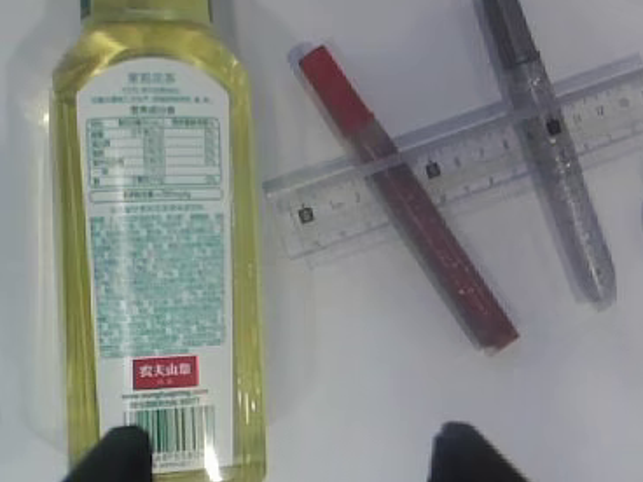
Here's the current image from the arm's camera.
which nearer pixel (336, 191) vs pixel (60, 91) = pixel (60, 91)
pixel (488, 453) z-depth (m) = 0.111
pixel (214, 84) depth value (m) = 0.251
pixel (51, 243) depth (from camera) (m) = 0.296
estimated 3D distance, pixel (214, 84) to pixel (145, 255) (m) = 0.054
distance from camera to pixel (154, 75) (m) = 0.245
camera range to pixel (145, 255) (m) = 0.242
